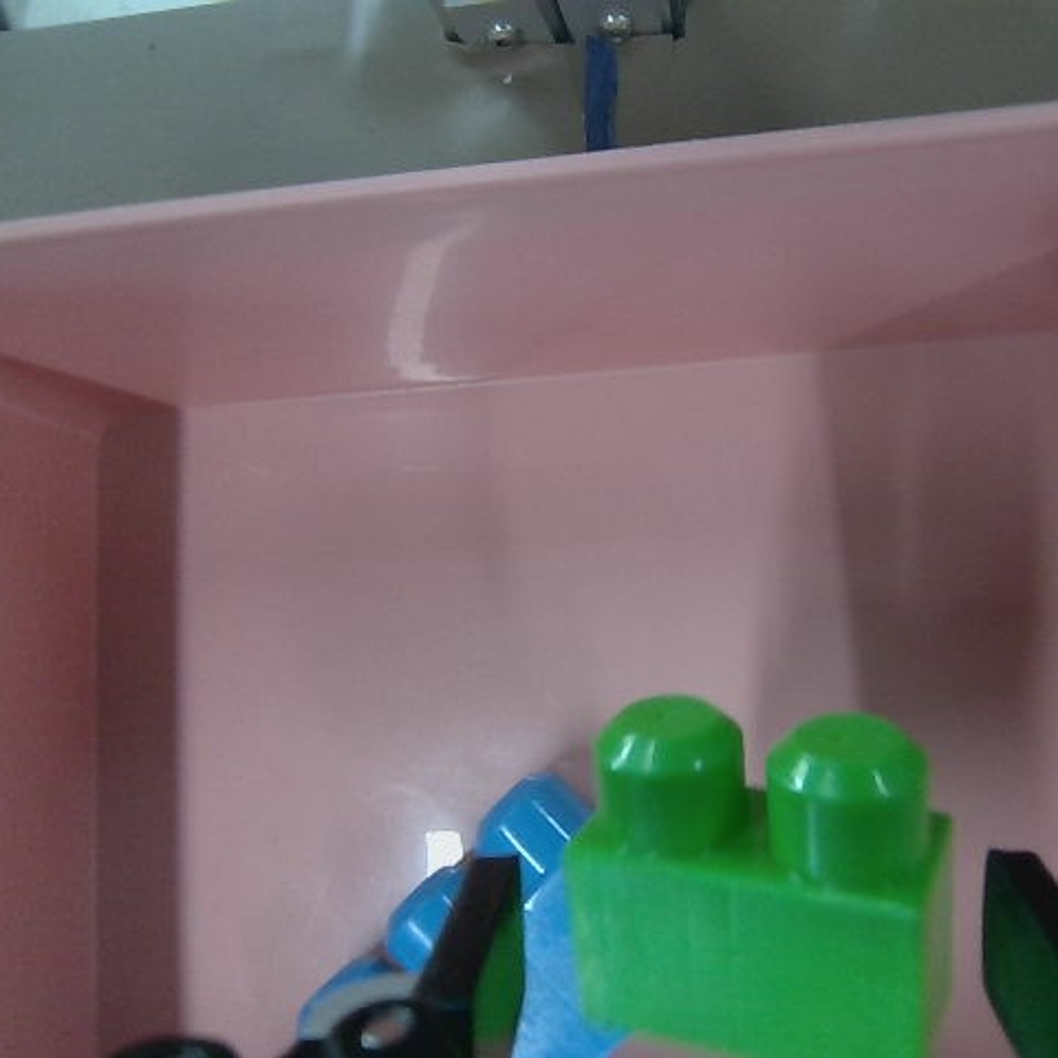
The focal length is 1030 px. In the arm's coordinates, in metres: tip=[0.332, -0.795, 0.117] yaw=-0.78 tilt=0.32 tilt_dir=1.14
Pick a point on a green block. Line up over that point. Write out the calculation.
Green block: pixel (770, 893)
Where the gripper would land: (749, 898)
Error right in the image ≈ 0.004 m
Error up in the image ≈ 0.004 m
Image right, in the arm's axes = (cos(yaw), sin(yaw)) = (cos(-0.78), sin(-0.78)) = (0.711, -0.703)
Image up, in the arm's axes = (-sin(yaw), cos(yaw)) = (0.703, 0.711)
Move = error right × image right + error up × image up = 0.004 × (0.711, -0.703) + 0.004 × (0.703, 0.711) = (0.006, 0.000) m
New position = tip + move = (0.332, -0.795) + (0.006, 0.000) = (0.338, -0.795) m
Length of the move = √(0.006² + 0.000²) = 0.006 m
Lined up before the move (within 0.02 m)? 0.006 < 0.02, so yes
